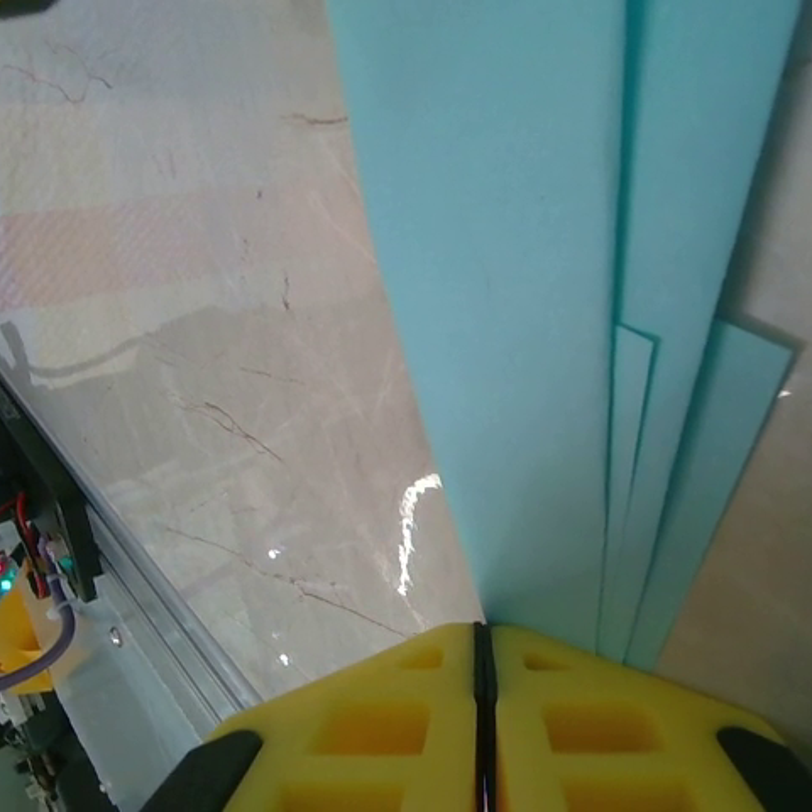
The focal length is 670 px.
Tell me the sideways offset of the teal paper at (x=743, y=373) relative to the end effector. Answer in m.
right: 0.021
